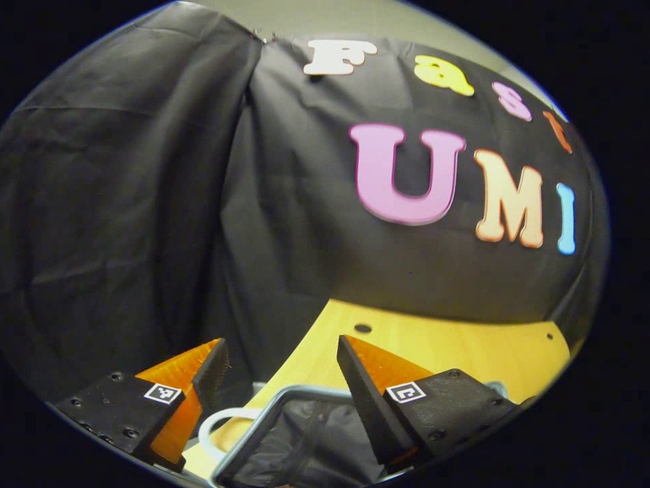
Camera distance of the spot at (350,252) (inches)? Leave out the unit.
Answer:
25.7
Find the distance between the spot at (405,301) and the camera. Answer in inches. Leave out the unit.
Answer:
25.2
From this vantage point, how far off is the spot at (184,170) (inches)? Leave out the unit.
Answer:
17.7
